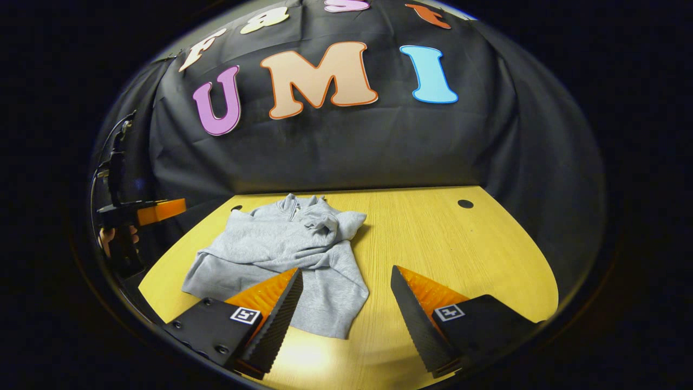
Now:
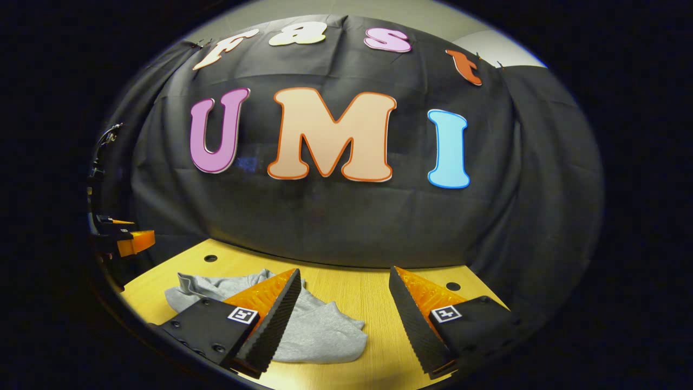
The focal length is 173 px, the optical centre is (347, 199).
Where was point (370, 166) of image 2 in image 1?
[356, 93]
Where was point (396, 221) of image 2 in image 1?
[391, 130]
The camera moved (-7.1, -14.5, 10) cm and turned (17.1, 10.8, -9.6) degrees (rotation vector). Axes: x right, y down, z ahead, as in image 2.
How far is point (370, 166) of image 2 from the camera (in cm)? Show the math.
Same point in image 1: (356, 93)
Lens distortion: too large to triangulate
Depth by eye ≈ 45.3 cm
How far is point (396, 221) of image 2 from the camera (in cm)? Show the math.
Same point in image 1: (391, 130)
Lens distortion: too large to triangulate
Depth by eye ≈ 47.8 cm
